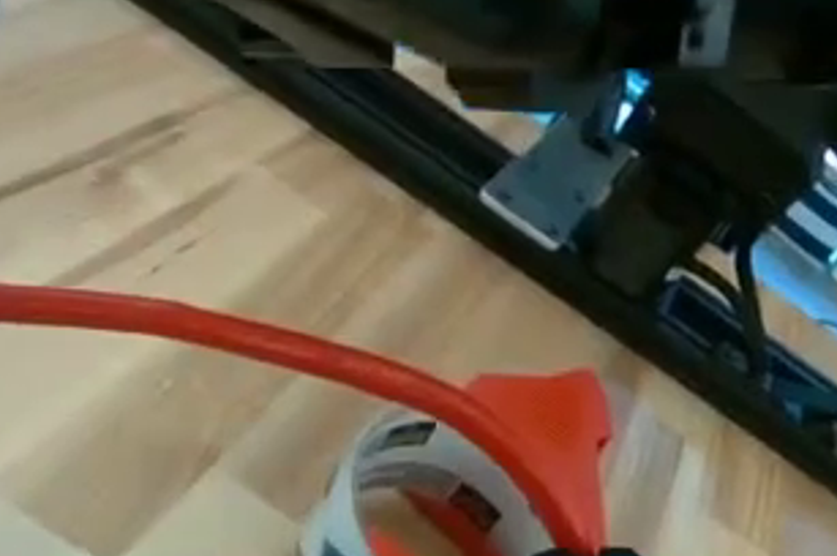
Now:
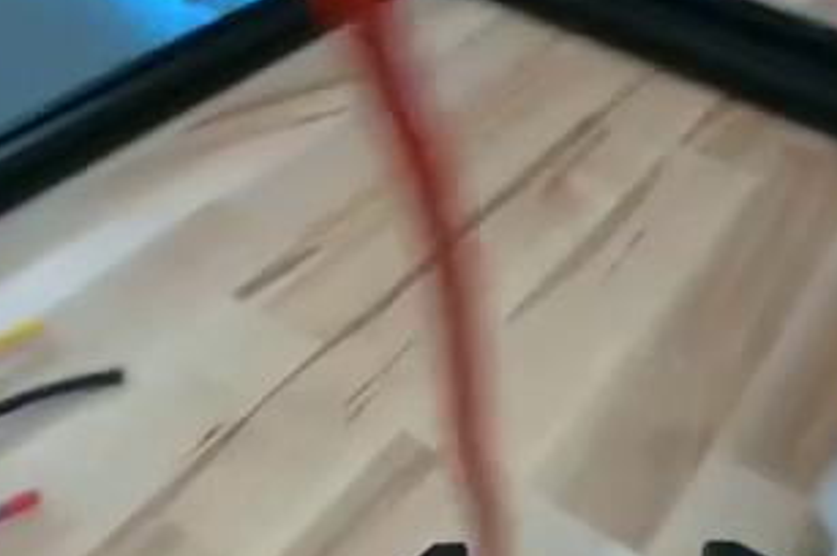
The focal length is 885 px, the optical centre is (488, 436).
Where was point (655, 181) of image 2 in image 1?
[222, 194]
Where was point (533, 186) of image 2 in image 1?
[84, 171]
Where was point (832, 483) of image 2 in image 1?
[315, 511]
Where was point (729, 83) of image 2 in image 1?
[320, 121]
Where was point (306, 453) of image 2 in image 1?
out of view
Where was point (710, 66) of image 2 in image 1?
[303, 98]
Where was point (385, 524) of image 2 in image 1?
out of view
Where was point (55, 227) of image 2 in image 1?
out of view
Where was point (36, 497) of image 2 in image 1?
out of view
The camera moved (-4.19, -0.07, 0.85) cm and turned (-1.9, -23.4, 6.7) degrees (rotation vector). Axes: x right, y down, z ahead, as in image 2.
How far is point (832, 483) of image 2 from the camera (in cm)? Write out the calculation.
Same point in image 1: (315, 511)
Lens distortion: small
With the camera's turn undone = (315, 511) rotated by (1.9, 23.4, -6.7) degrees = (689, 480)
Shift in x = 689 - 832 = -143 px
Pixels from centre = 689 - 488 = 201 px
Depth = (focal length · move right - pixels from centre · move ahead) / shift = (885 · (-4.19) - 201 · 0.85) / (-143) = (-3708.15 - 170.85) / (-143) = -3879 / (-143) = 27.1 cm
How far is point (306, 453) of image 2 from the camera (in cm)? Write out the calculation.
Same point in image 1: out of view, so can't triangulate
Estimated depth ≈ 28.0 cm
